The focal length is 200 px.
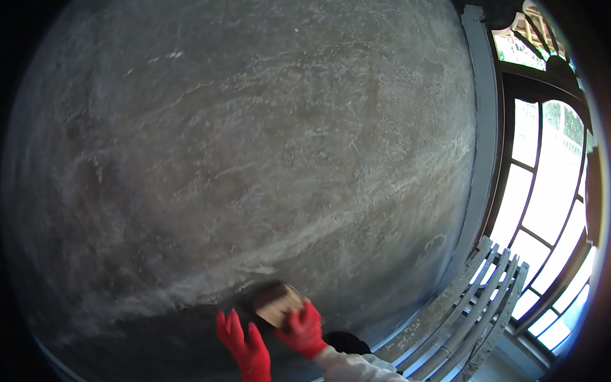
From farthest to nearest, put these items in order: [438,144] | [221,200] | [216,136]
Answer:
[438,144], [221,200], [216,136]

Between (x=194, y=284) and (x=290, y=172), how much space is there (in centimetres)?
29.0

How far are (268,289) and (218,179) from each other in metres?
0.261

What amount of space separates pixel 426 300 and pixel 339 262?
141.1 cm

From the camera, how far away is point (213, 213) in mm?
290

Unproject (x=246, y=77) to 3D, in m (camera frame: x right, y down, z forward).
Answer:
(-0.083, -0.164, 0.241)

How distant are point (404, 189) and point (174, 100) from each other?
54.1cm

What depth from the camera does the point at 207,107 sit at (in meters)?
0.231

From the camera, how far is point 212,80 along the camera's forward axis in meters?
0.220

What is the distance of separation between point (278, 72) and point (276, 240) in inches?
11.43

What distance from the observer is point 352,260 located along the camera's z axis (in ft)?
1.608

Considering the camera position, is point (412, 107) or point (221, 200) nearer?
point (221, 200)

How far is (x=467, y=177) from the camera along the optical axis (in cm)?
71.4

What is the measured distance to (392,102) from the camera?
0.369 m

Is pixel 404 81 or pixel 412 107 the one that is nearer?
pixel 404 81

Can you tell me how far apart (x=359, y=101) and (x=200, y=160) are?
0.295 m

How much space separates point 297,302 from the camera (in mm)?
389

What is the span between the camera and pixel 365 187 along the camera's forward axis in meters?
0.415

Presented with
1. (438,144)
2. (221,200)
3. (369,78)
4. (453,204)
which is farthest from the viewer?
(453,204)

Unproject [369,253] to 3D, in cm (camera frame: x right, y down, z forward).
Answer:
(17.9, 17.4, 51.1)

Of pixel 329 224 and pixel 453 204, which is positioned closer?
pixel 329 224

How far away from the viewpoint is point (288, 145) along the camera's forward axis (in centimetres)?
30.7

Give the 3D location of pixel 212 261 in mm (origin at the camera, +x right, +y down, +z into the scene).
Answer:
(-171, 128, 314)
